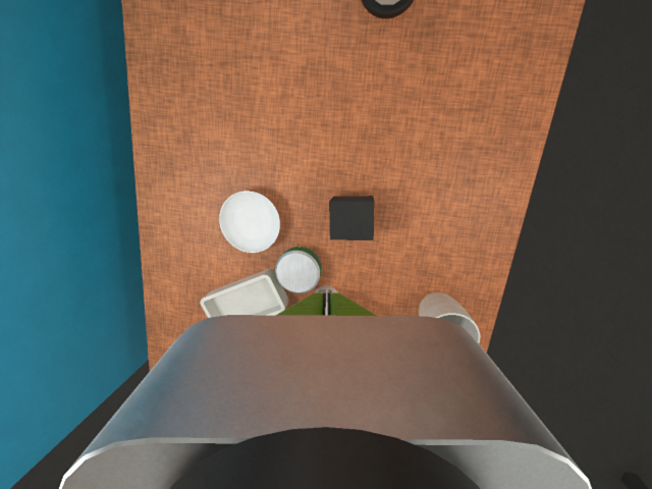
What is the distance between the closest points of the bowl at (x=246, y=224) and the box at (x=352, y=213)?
9 cm

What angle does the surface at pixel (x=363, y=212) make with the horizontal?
0°

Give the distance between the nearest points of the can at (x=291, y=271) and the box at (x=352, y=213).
6 cm

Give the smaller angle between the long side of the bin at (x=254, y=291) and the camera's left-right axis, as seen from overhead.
24°

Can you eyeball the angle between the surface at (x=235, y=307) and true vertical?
90°

